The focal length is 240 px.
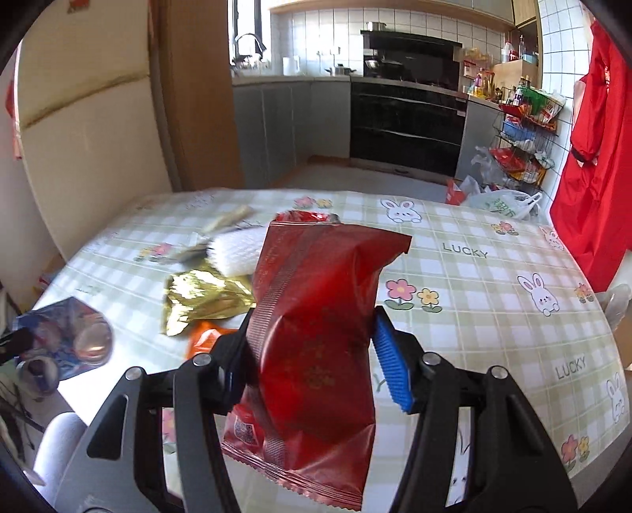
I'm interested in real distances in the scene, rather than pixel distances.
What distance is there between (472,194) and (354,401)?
1464 millimetres

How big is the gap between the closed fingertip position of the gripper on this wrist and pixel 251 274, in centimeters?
21.1

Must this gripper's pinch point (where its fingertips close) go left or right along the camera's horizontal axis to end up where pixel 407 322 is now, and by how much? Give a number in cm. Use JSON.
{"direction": "right", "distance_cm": 10.8}

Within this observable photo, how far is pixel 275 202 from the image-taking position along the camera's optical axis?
20.10 inches

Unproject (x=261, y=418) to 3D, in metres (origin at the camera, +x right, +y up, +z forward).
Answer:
(-0.023, -0.068, 0.081)

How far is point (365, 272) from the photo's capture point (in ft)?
0.336

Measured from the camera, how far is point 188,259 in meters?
0.359

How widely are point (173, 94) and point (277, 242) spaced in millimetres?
822

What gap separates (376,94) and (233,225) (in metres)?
1.724

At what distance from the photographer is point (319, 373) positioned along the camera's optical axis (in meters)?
0.087

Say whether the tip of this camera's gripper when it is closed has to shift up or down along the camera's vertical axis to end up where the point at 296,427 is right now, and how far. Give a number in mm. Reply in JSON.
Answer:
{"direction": "down", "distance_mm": 34}

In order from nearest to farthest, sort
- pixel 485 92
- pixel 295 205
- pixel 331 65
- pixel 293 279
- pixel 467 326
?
pixel 293 279 < pixel 467 326 < pixel 295 205 < pixel 485 92 < pixel 331 65

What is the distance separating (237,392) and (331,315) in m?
0.047

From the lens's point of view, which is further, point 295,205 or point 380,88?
point 380,88

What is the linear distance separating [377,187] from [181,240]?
154.6cm

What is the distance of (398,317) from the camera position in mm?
279

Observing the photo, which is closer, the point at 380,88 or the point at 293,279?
the point at 293,279

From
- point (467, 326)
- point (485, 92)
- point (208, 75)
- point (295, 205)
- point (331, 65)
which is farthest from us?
point (331, 65)

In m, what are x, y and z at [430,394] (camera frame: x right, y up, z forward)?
(0.035, -0.044, 0.060)

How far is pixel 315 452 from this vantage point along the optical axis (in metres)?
0.075

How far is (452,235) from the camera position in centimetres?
40.8

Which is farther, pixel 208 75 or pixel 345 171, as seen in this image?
pixel 345 171

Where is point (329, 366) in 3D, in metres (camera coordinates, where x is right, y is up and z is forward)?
(0.005, -0.045, 0.089)

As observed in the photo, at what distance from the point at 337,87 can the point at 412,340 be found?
2.036 meters

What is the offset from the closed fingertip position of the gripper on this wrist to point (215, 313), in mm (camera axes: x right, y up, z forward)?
(-124, -37, 143)

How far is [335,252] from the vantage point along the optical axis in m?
0.104

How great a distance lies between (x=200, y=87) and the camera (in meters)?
0.655
